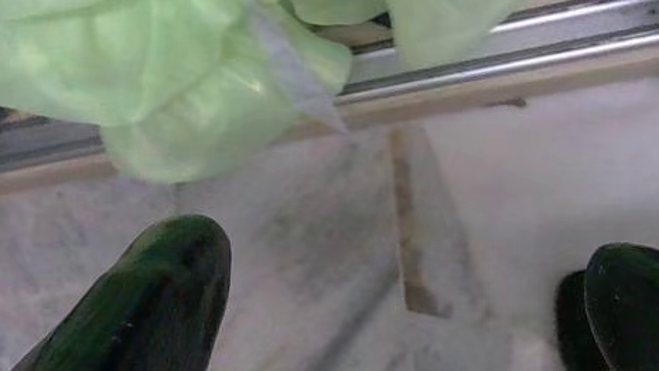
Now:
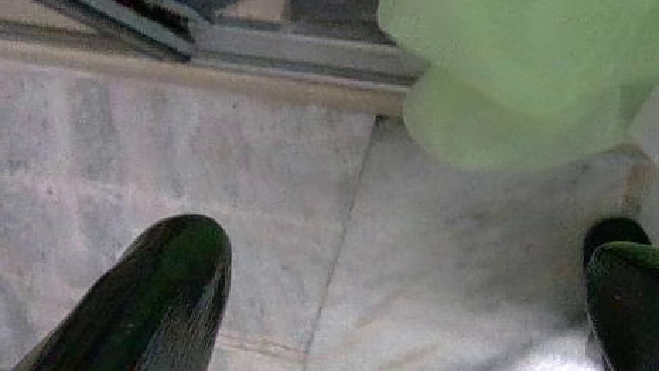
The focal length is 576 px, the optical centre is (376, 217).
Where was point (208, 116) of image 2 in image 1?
[38, 212]
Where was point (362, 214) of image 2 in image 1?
hidden
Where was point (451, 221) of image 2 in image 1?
[262, 232]
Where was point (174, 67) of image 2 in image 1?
out of view
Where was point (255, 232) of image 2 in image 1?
hidden
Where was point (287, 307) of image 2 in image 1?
hidden
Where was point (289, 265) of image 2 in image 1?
hidden
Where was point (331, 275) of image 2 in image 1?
hidden
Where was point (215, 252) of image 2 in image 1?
on the gripper
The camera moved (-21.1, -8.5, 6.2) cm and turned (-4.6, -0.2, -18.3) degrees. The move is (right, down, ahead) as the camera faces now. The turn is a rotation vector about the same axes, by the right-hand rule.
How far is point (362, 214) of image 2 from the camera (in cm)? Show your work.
In image 1: hidden, so can't triangulate
Depth ≈ 66.7 cm
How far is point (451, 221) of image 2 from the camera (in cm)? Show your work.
In image 1: (262, 232)
Lens distortion: small
With the camera's turn undone = (262, 232) rotated by (4.6, 0.2, 18.3) degrees = (272, 150)
Parallax in x = 272 - 451 = -179 px
Pixels from centre = 272 - 376 = -104 px
Depth = (focal length × move right - pixels from centre × move ahead) / parallax = (576 × (-21.1) - (-104) × 6.2) / (-179) = (-12153.6 - (-644.8)) / (-179) = -11508.8 / (-179) = 64.3 cm
